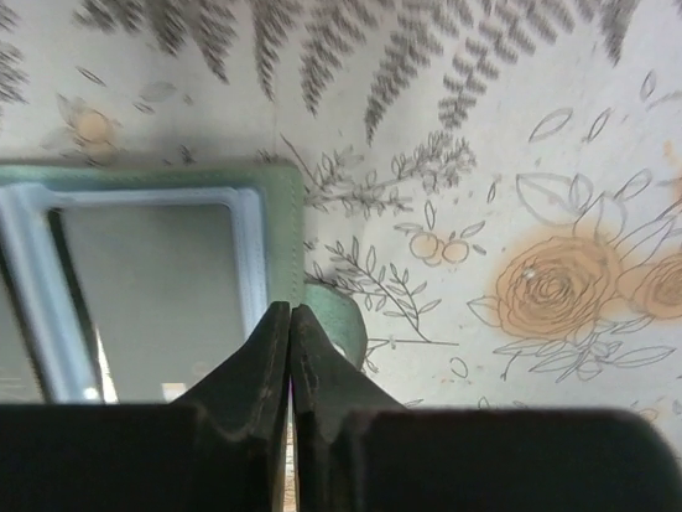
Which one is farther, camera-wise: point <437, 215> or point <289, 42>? point <437, 215>
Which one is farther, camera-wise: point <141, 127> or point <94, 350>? point <94, 350>
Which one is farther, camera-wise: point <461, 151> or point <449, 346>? point <449, 346>
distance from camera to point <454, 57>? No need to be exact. about 14 cm
